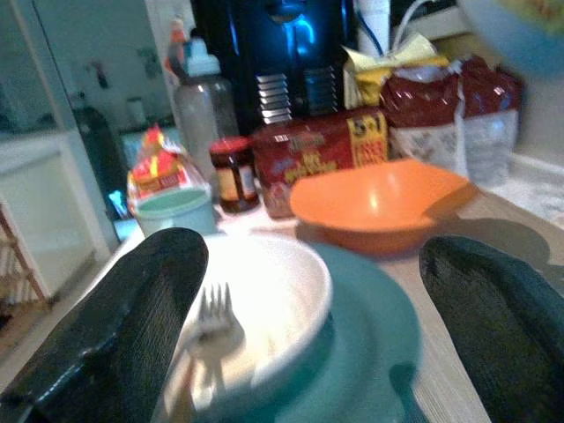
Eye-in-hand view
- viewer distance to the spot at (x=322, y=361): 227 mm.
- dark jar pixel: (x=231, y=167)
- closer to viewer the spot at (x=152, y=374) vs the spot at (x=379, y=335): The spot at (x=152, y=374).
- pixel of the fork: (x=207, y=322)
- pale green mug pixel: (x=173, y=211)
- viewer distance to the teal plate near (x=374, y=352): 216 mm.
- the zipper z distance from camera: Not found.
